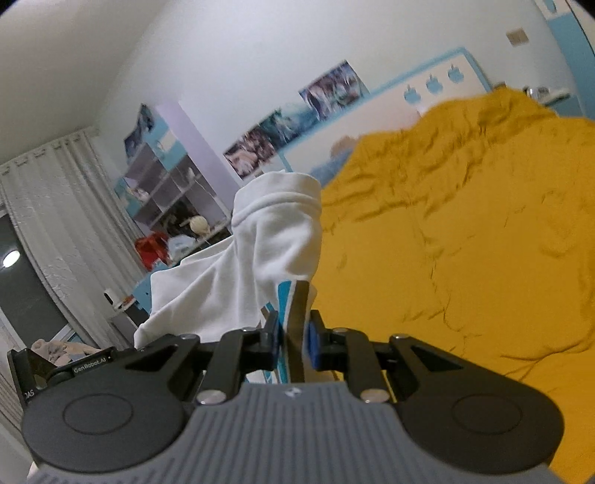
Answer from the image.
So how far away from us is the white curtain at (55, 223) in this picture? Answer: 189 cm
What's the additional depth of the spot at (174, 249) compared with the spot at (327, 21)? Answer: 94 cm
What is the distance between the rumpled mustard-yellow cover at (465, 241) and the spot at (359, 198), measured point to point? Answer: 76 cm
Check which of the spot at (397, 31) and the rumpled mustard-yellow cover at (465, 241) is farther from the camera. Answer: the spot at (397, 31)
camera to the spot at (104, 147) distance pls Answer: 253 cm
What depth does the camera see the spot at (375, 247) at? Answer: 76 cm
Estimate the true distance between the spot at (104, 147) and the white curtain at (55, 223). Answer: 115 cm
